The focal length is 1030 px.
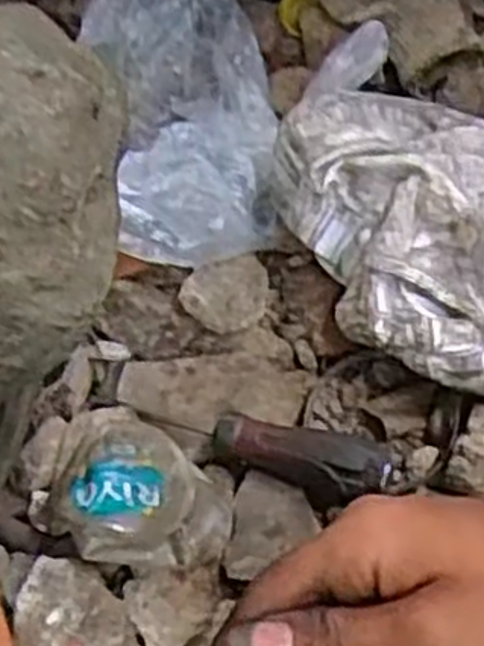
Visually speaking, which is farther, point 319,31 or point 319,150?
point 319,31

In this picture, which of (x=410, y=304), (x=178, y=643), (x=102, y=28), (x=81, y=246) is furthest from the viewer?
(x=102, y=28)

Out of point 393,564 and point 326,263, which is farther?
point 326,263

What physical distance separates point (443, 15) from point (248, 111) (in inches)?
5.40

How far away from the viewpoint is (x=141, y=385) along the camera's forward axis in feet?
1.92

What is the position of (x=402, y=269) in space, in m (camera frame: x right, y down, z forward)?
(0.084, -0.028, 0.540)

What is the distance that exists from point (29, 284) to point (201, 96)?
26.4 centimetres

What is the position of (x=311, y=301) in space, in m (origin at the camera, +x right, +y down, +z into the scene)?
(0.041, -0.013, 0.601)

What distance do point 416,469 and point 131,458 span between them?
154 mm

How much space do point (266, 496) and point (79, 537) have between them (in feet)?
0.35

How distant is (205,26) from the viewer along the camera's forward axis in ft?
2.20

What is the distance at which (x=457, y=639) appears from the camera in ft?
0.99

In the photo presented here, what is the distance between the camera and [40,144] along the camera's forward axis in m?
0.41

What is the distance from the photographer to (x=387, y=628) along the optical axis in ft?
1.01

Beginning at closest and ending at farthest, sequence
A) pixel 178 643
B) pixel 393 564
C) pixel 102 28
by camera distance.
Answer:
pixel 393 564
pixel 178 643
pixel 102 28

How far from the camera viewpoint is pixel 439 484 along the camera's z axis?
0.54 metres

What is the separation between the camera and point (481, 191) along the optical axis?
1.828ft

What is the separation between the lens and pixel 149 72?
0.66m

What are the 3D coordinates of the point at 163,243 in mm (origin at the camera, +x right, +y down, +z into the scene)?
(-43, -44, 584)

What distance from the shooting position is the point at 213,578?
0.51 m

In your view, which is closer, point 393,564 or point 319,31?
point 393,564

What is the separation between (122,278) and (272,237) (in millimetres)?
92

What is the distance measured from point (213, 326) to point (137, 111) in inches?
5.93
